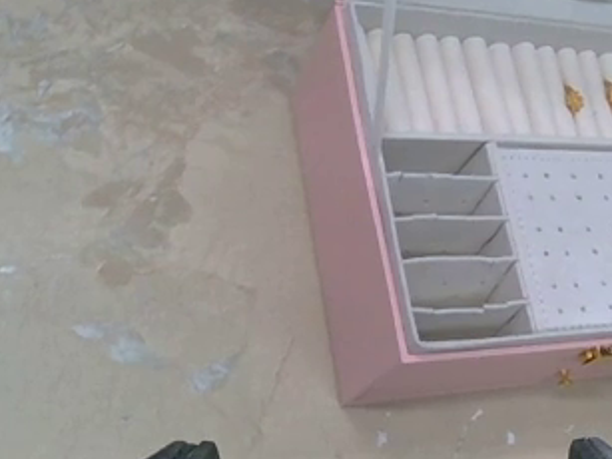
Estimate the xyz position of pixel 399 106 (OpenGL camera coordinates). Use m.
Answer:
(0.044, 0.056, -0.400)

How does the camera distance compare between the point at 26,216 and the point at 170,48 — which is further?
the point at 170,48

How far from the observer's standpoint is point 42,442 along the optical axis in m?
0.364

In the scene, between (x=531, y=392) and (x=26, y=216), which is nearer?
(x=26, y=216)

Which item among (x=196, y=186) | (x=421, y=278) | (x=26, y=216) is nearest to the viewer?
(x=421, y=278)

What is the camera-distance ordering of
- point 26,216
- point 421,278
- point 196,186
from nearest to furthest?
point 421,278 → point 26,216 → point 196,186

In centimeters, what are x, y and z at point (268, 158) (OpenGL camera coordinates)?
(-1.7, 3.5, -45.0)

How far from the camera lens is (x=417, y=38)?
1.389 feet

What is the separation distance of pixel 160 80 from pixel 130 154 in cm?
4.5

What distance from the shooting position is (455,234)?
37.8 cm

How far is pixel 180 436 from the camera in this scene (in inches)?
14.96

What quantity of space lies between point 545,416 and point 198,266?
0.194 m

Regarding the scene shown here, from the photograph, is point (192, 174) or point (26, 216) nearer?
point (26, 216)

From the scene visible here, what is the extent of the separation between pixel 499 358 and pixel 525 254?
0.168ft

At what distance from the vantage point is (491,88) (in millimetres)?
422

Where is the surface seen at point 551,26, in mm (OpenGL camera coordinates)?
(126, 103, -434)

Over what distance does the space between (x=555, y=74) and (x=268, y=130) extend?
15.2 cm

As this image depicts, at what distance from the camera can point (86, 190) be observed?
41.5cm

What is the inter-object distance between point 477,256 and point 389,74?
0.309ft

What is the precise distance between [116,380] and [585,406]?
24.3 cm

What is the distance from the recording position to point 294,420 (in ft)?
1.302

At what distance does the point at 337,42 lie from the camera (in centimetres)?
39.7

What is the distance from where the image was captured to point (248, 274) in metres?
0.420
